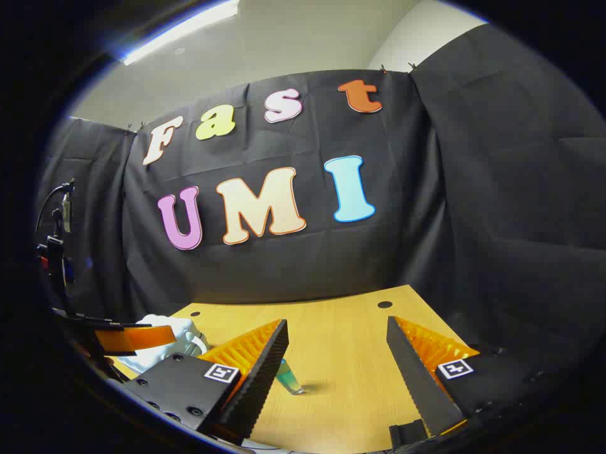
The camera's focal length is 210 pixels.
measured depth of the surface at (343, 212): 83.8 centimeters.
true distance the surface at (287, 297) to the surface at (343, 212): 49.1 centimeters.
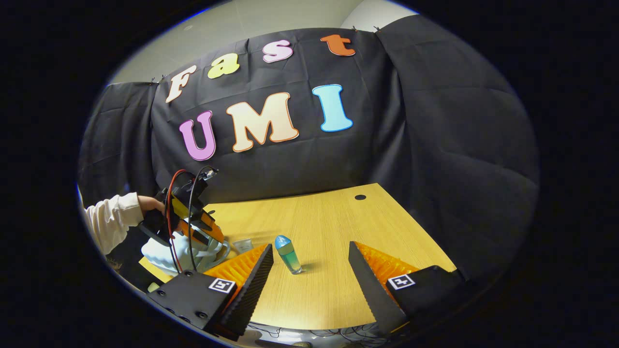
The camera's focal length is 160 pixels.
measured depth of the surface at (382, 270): 8.7 centimeters.
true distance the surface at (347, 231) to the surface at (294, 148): 54.4 centimeters.
